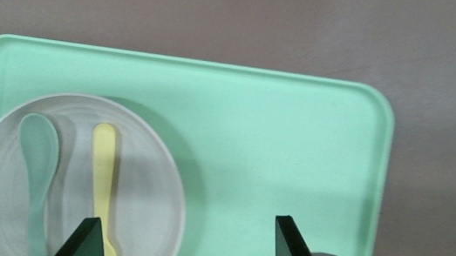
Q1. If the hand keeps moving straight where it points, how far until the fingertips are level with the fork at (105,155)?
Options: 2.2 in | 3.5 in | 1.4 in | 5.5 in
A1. 5.5 in

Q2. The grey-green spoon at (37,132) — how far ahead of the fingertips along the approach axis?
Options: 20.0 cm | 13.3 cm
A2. 13.3 cm

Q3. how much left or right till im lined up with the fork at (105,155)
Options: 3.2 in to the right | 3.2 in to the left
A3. 3.2 in to the left

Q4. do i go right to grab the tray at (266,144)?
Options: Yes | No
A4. Yes

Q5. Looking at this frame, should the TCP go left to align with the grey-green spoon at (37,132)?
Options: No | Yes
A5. Yes

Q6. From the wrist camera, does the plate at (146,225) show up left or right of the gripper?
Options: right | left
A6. left

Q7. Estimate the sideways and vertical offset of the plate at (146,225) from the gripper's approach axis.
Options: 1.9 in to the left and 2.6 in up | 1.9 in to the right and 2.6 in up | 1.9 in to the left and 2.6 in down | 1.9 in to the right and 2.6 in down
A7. 1.9 in to the left and 2.6 in down

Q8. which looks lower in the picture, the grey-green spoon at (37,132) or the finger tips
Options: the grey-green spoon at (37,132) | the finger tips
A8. the finger tips

